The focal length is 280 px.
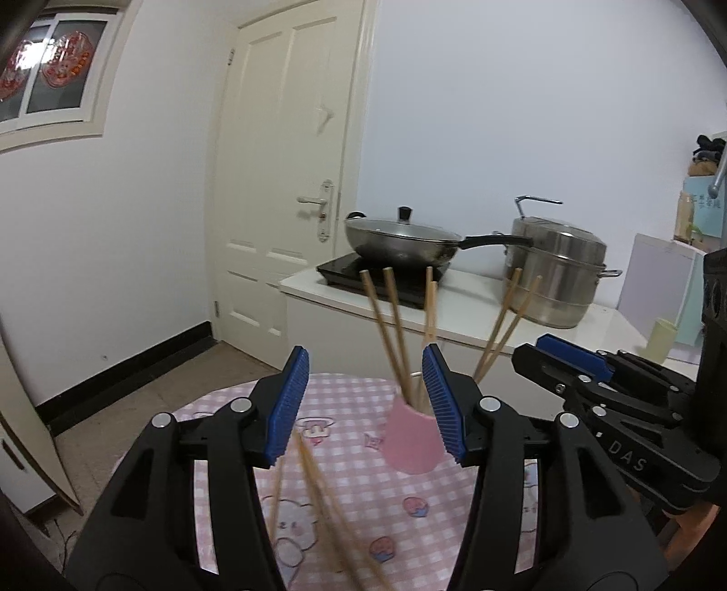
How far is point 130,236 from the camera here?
1.030 metres

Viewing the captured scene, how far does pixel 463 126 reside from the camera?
82.0 centimetres

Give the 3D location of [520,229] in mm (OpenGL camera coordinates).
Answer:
(376, 124, -604)

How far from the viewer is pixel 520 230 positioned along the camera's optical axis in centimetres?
60.6

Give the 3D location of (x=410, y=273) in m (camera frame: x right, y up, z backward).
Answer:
(0.112, 0.018, -0.700)

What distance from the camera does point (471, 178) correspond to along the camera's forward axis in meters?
0.863

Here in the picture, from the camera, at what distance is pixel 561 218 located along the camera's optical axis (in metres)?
0.766

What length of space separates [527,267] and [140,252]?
163.3 centimetres

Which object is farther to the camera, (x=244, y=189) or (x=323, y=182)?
(x=244, y=189)

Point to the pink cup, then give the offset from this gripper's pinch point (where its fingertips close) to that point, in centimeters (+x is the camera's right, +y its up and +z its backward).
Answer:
(411, 439), offset (4.9, -13.3, -13.1)

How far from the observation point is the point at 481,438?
0.065 m

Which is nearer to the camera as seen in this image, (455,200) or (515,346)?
(515,346)

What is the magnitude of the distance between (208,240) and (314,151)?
2.857ft

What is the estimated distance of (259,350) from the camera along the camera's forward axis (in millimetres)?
1512

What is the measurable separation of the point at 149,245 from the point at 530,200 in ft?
5.653

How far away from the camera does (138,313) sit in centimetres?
114.6

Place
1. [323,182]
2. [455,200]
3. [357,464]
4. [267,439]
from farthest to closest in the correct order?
[323,182], [455,200], [357,464], [267,439]

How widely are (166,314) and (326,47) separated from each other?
1618mm
